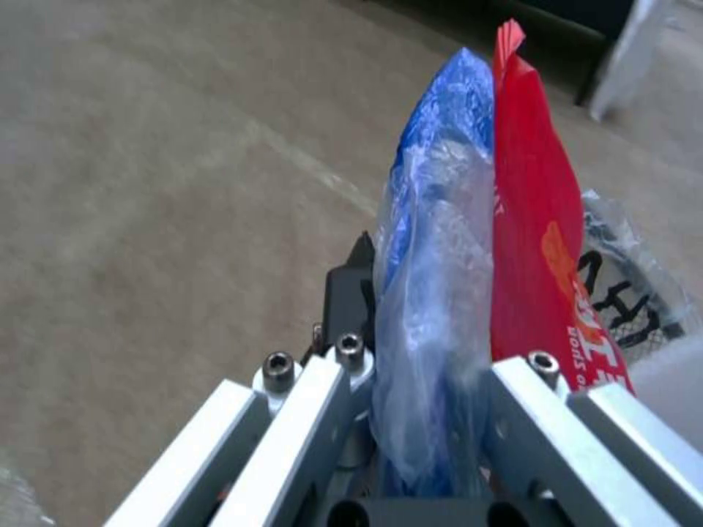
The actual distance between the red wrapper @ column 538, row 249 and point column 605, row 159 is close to 48.3 in.
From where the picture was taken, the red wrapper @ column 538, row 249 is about 4.0 in away.
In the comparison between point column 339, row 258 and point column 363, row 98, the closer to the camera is point column 339, row 258.
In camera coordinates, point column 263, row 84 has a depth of 37.1 in.
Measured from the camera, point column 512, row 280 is 4.1 in away.
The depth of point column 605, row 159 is 42.0 in.
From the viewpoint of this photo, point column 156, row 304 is 19.7 in away.
